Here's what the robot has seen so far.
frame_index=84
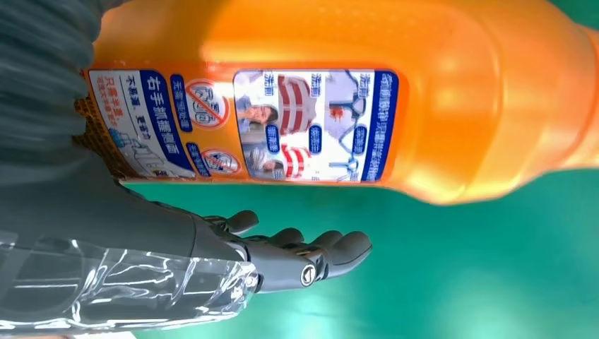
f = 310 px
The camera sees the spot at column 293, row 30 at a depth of 10.0 cm.
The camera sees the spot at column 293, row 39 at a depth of 10.0 cm.
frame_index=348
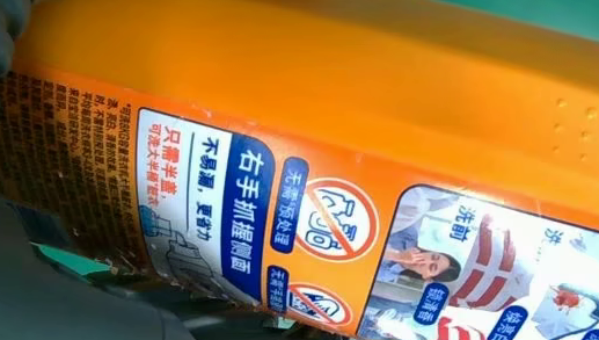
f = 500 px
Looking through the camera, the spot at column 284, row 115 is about 8.7 cm away.
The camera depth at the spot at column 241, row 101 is 8.8 cm.
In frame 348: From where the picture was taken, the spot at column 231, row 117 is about 8.9 cm away.
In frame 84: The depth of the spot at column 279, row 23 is 10.0 cm.
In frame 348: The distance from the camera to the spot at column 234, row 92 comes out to 8.9 cm.
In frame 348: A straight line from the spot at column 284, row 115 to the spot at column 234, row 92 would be 1.0 cm long.
